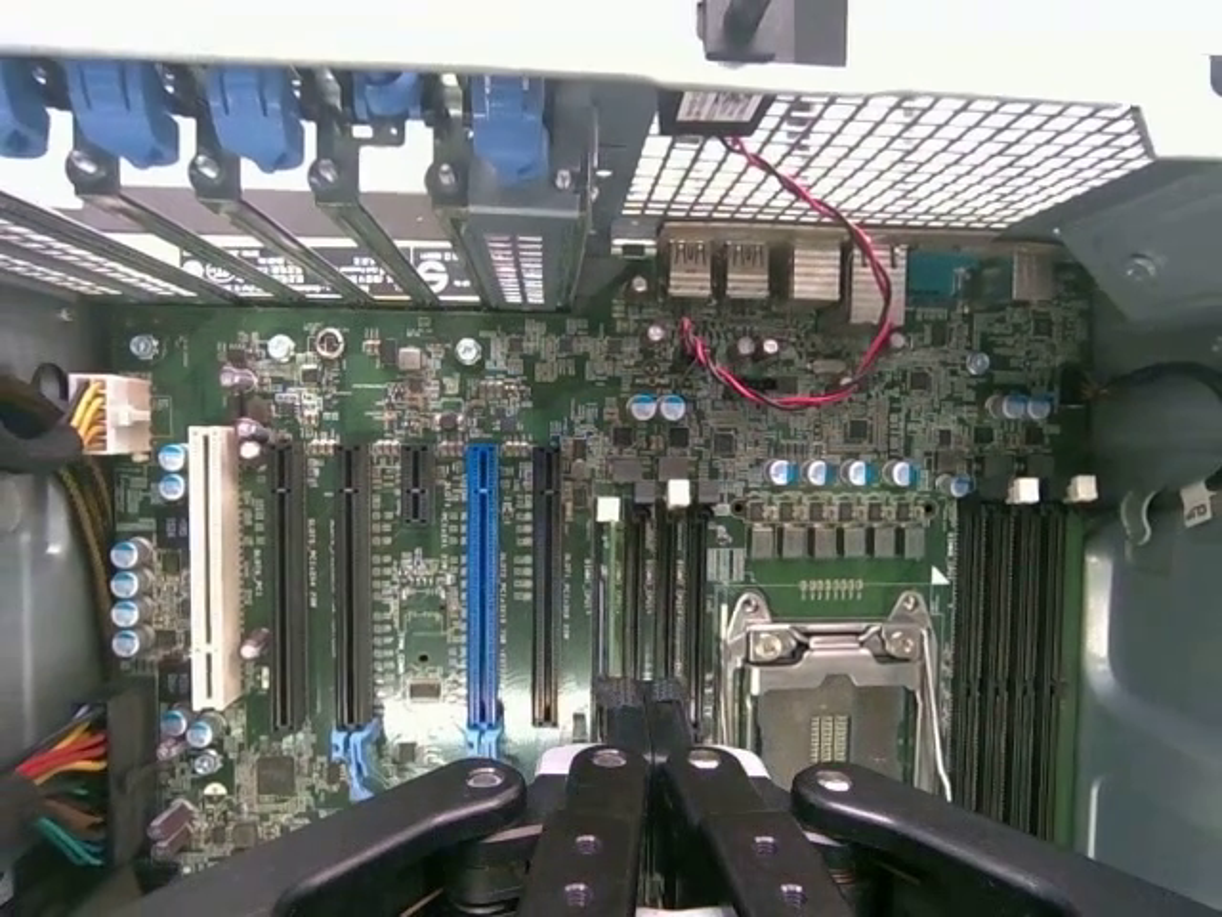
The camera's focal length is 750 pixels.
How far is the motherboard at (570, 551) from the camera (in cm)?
24.3
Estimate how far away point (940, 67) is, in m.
0.097
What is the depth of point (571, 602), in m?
0.248
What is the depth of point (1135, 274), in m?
0.191
